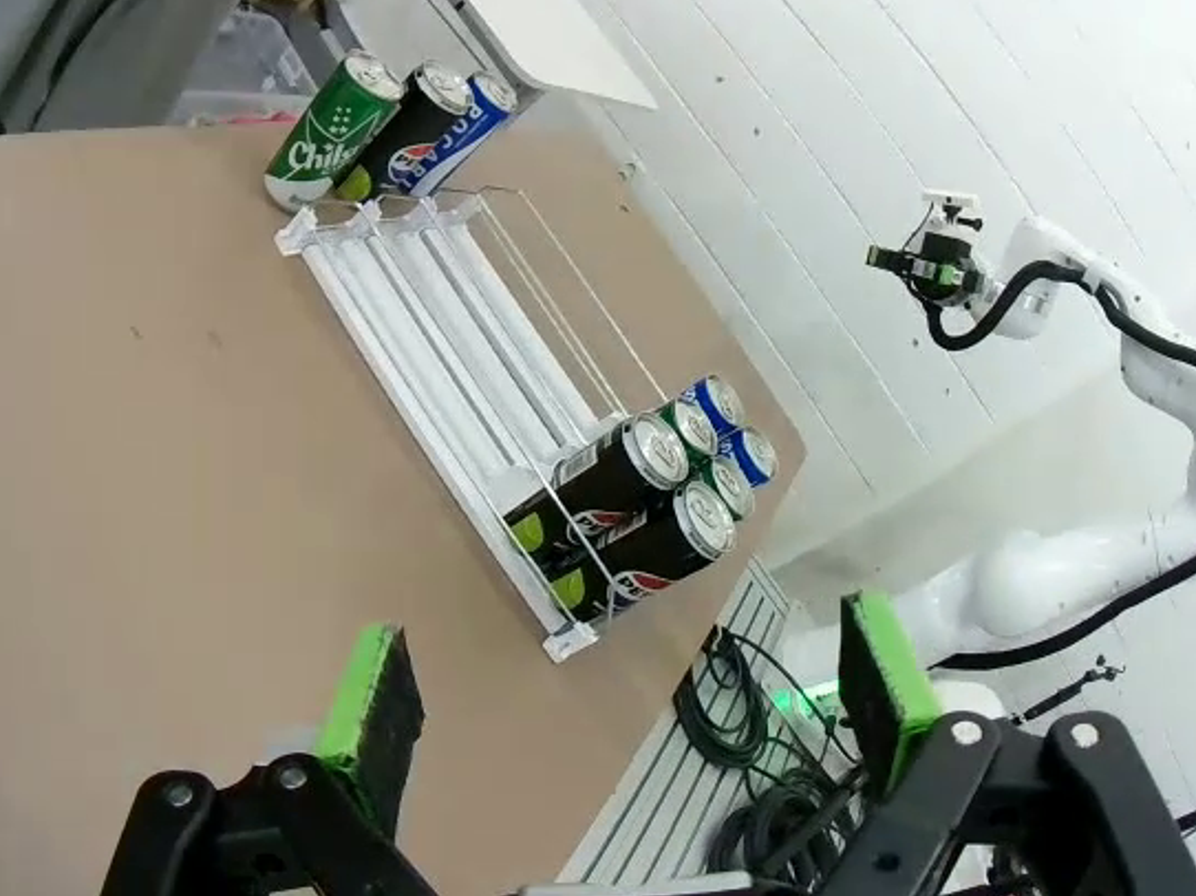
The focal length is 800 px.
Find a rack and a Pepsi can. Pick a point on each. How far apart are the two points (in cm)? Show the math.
Rack: pixel (497, 409), depth ≈ 65.2 cm
Pepsi can: pixel (746, 446), depth ≈ 65.2 cm
Difference in the image plane ≈ 20.7 cm
Depth difference = 65.2 - 65.2 = 0.0 cm
Straight-line distance = √(difference in the image plane² + depth difference²) = √(20.7² + 0.0²) = 20.7 cm
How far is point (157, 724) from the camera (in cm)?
31.2
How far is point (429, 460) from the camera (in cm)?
56.5
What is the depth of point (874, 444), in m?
2.039
